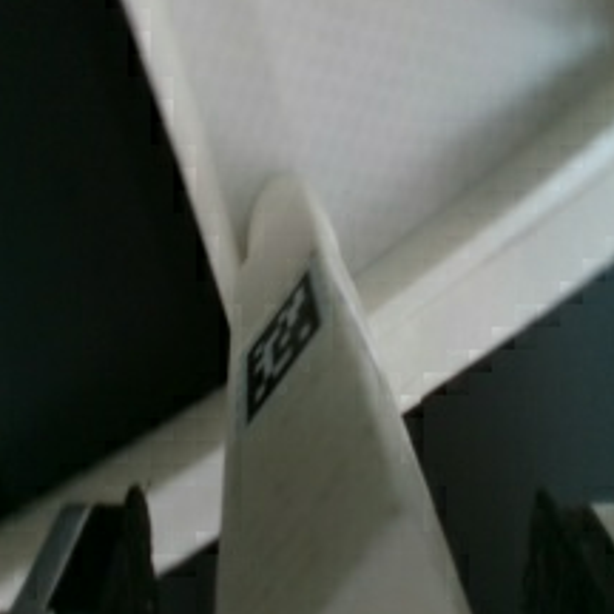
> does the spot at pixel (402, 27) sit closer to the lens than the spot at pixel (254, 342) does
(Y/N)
N
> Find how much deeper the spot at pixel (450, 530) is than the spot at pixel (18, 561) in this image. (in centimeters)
6 cm
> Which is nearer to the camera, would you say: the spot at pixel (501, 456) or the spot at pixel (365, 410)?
the spot at pixel (365, 410)
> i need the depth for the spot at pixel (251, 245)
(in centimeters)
16 cm
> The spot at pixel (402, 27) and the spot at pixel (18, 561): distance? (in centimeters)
19 cm
